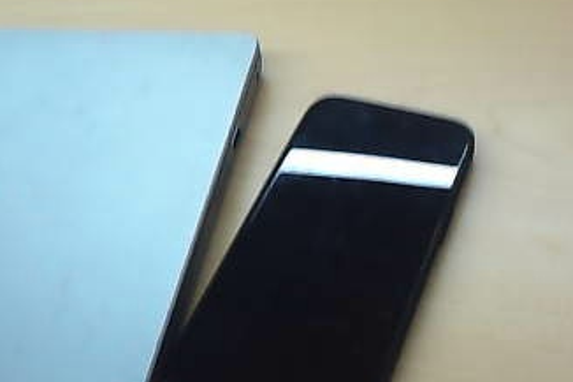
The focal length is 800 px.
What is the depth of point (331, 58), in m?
0.428
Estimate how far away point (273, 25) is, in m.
0.458
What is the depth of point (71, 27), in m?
0.492
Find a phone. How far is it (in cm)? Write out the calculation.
Pixel: (290, 338)
Edge pixels: (237, 234), (417, 301)
Size in pixels = √((417 − 237)² + (301 − 234)²) = 192 px
Real size ≈ 7.9 cm
Depth = focal length × real size / size in pixels = 800 × 7.9 / 192 = 32.9 cm
